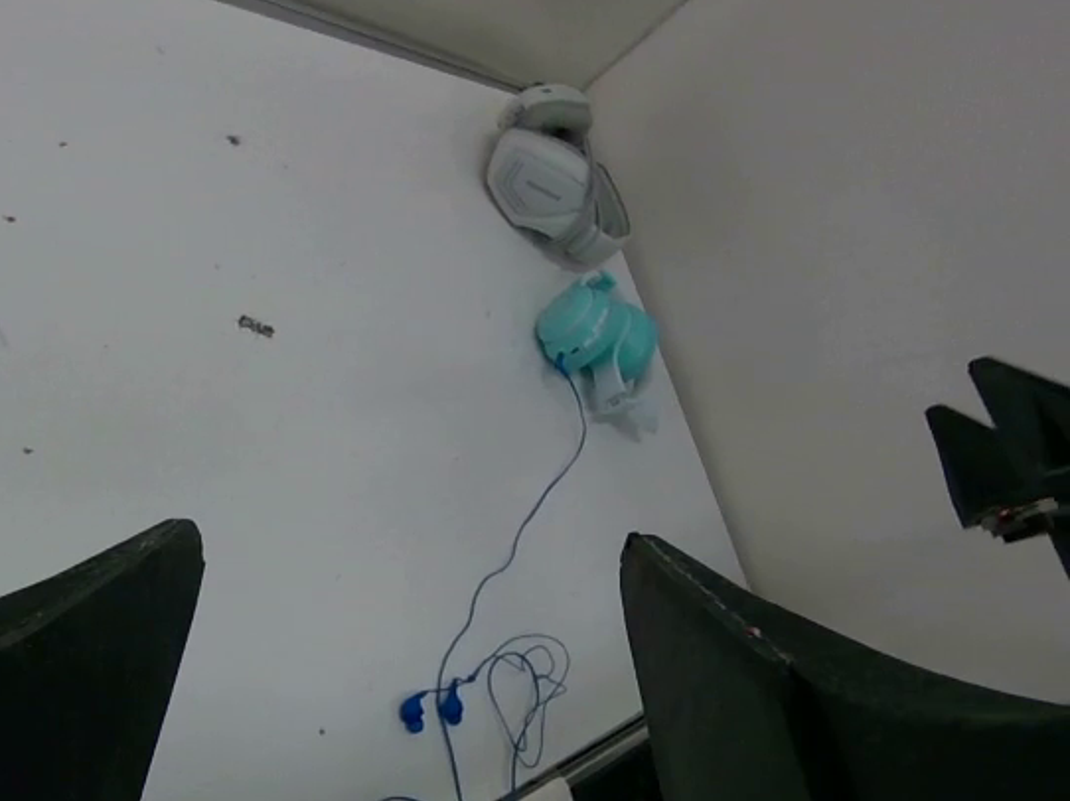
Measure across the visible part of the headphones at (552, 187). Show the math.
Actual size ~ 18.5 cm
Opposite edges: (521, 94), (579, 264)
Apparent size = sqrt((579 - 521)**2 + (264 - 94)**2) = 180 px
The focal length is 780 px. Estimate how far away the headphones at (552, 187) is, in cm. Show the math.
Depth = focal length * actual size / apparent size = 780 * 18.5 / 180 = 80.2 cm
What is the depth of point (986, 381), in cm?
44.5
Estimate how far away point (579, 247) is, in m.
0.838
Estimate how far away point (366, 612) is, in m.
0.556
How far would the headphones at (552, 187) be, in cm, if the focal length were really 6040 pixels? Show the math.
Depth = focal length * actual size / apparent size = 6040 * 18.5 / 180 = 620.8 cm
